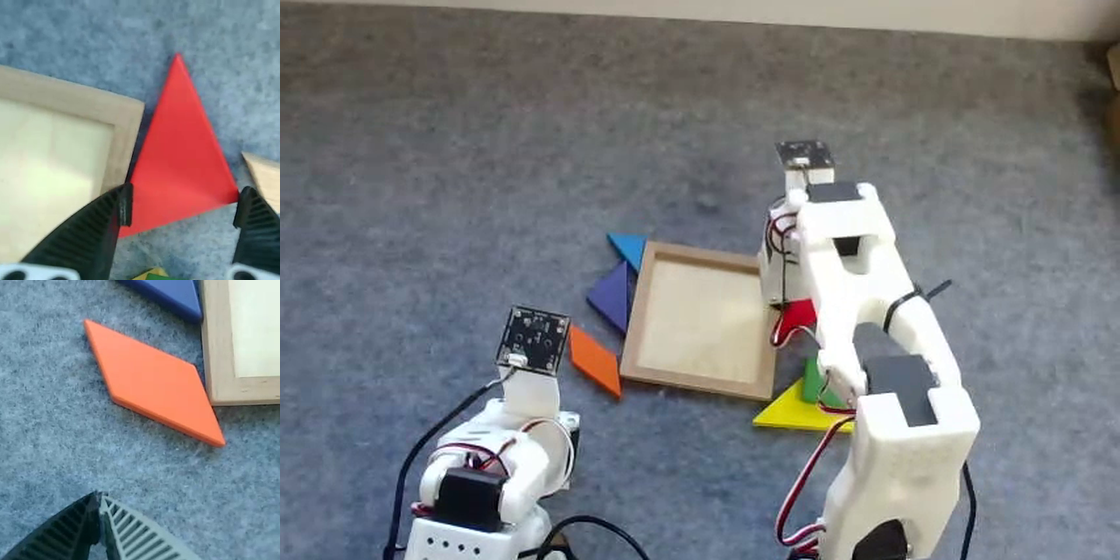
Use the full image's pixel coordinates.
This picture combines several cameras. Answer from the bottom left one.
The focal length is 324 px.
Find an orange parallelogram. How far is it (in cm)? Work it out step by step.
Pixel: (155, 384)
Endpoints: (140, 414), (167, 353)
Size in pixels = sqrt((167 - 140)^2 + (414 - 353)^2) = 67 px
Actual size ≈ 2.7 cm
Depth = focal length * actual size / size in pixels = 324 * 2.7 / 67 = 13.1 cm
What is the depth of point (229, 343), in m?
0.131
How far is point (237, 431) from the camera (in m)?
0.133
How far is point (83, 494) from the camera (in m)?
0.131
